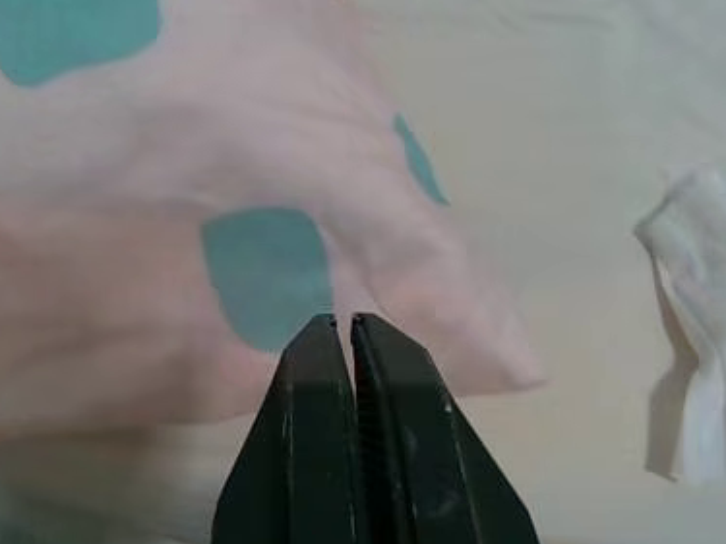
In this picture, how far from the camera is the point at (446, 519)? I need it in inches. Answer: The z-distance from the camera to the point at (446, 519) is 2.9 in.
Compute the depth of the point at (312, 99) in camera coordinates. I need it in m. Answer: The distance between the lens and the point at (312, 99) is 0.205 m.
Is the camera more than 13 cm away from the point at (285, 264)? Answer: Yes
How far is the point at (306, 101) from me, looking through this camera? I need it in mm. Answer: The distance from the camera to the point at (306, 101) is 203 mm.
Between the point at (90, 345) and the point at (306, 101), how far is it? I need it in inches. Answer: Going straight from the point at (306, 101) to the point at (90, 345) covers 3.5 in.
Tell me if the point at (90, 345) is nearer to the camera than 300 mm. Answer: Yes
